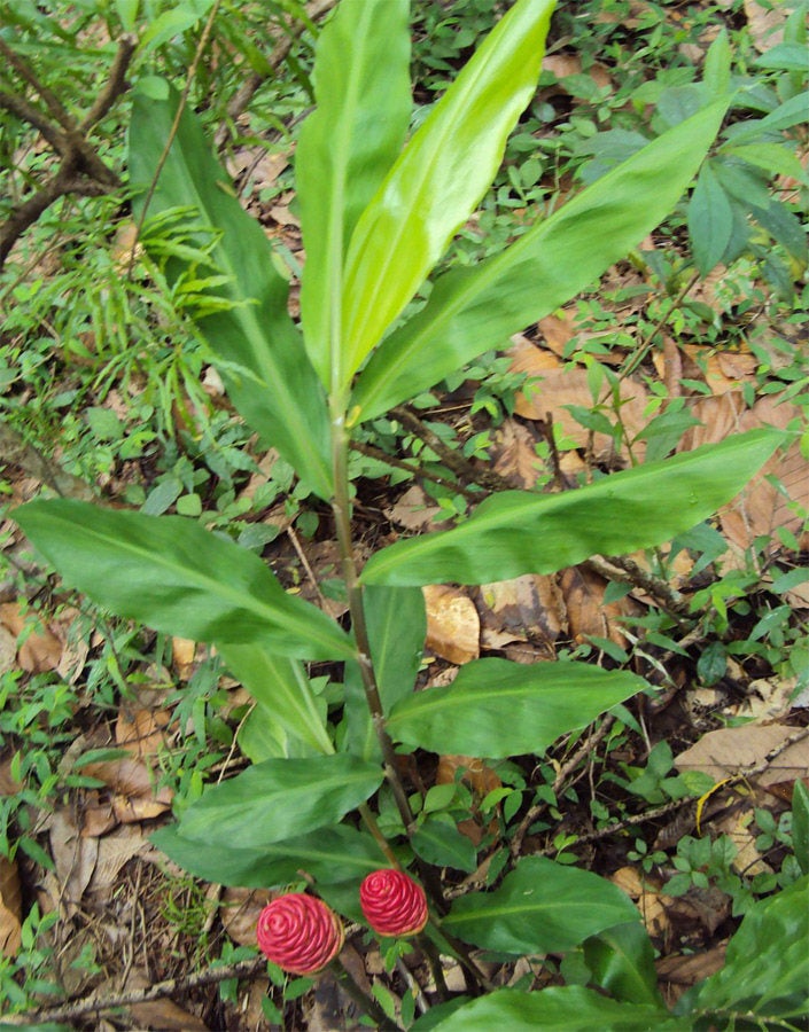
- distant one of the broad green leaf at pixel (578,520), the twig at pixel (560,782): the twig
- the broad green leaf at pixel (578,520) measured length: 29.4 cm
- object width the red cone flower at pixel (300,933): 6.0 cm
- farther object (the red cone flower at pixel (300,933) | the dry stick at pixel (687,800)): the dry stick
